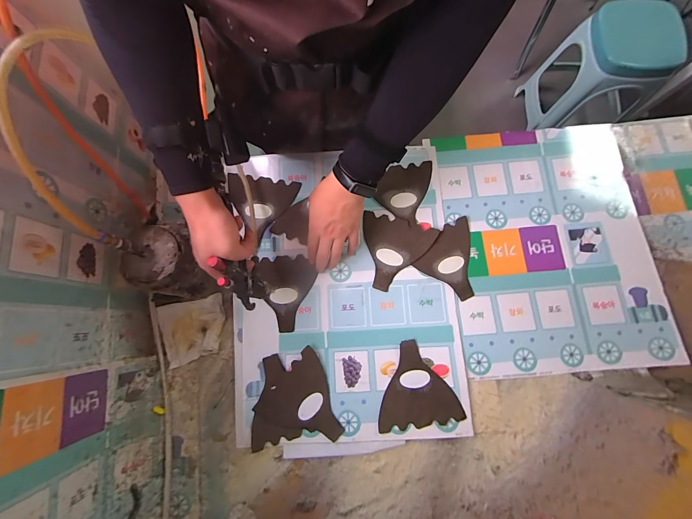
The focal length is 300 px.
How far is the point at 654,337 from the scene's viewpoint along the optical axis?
52.4cm

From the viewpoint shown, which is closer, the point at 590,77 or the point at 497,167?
the point at 497,167

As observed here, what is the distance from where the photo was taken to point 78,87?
449 millimetres

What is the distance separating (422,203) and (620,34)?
1126 mm

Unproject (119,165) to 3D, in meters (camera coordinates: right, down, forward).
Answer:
(-0.389, -0.161, 0.520)

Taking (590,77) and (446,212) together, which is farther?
(590,77)

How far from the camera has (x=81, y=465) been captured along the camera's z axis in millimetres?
395

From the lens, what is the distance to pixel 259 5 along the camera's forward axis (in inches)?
10.69

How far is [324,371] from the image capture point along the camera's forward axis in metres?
0.52

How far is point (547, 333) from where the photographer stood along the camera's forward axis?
1.742ft

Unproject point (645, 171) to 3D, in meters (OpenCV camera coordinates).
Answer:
(0.602, -0.178, 0.609)

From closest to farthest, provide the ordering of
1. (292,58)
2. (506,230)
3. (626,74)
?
(292,58) < (506,230) < (626,74)

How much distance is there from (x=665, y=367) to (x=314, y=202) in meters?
0.66

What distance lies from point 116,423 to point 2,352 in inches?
7.82

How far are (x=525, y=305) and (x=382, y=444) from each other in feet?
1.14

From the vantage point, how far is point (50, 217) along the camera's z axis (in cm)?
38.9

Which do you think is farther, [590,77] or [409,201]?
[590,77]

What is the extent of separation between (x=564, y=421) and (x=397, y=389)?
0.857 feet

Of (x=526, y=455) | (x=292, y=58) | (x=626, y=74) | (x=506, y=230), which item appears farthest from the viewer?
(x=626, y=74)

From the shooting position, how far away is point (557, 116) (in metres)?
1.21

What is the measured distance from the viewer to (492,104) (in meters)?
1.51

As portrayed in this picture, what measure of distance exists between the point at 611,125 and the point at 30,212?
3.225 ft

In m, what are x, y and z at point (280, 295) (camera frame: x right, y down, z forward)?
(-0.117, 0.064, 0.544)
